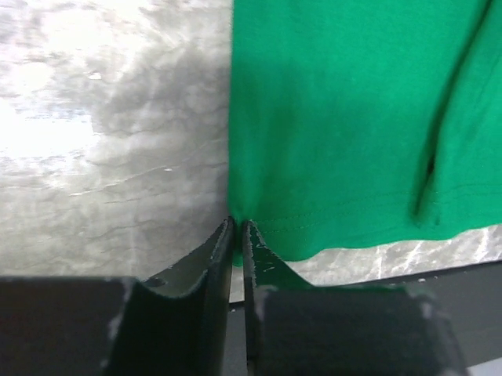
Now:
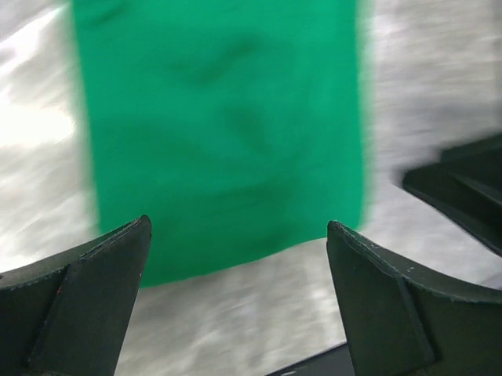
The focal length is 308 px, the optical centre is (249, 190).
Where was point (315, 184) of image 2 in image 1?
out of view
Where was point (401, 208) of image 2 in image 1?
out of view
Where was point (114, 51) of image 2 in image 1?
out of view
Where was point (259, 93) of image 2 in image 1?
out of view
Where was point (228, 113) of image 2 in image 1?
out of view
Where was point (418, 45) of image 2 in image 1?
out of view
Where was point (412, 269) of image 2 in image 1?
on the gripper
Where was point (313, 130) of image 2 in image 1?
out of view
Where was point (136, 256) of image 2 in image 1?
on the gripper
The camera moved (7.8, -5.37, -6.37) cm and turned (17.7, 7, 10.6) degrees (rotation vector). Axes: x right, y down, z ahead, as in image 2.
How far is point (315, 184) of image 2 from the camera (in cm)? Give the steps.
In image 1: out of view, so can't triangulate
Estimated depth ≈ 27.0 cm
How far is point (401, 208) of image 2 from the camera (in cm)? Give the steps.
In image 1: out of view, so can't triangulate
Estimated depth ≈ 32.5 cm
